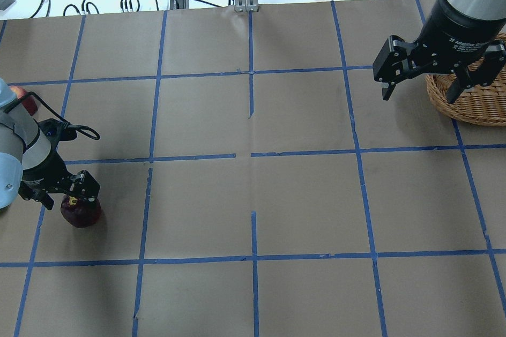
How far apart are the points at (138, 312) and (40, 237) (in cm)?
28.6
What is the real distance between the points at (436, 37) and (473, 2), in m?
0.056
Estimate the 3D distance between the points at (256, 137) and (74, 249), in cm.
47.8
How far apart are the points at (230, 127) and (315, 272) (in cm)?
38.8
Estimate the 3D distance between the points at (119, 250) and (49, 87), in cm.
50.0
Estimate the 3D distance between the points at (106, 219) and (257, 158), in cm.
36.6
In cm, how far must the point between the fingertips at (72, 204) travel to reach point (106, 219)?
8.5
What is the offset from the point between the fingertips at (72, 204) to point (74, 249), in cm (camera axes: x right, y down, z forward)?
-0.8, 9.9, 2.6
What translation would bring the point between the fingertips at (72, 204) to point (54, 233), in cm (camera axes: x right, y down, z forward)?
-6.1, 7.0, 4.7
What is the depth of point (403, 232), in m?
0.793
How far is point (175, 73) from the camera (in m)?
0.993
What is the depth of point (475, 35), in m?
0.390
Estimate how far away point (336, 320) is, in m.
0.727
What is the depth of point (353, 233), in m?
0.797
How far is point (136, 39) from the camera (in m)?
1.048
